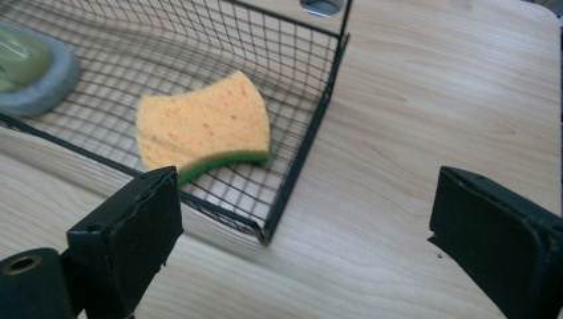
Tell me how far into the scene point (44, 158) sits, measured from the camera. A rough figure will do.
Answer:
9 inches
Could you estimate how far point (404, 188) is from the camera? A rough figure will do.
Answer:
9 inches
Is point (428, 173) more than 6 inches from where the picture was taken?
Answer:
yep
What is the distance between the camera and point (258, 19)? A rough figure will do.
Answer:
12 inches
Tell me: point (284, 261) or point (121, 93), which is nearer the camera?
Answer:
point (284, 261)
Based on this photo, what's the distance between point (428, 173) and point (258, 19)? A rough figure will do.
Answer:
9 inches
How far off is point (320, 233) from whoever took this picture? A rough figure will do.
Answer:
9 inches
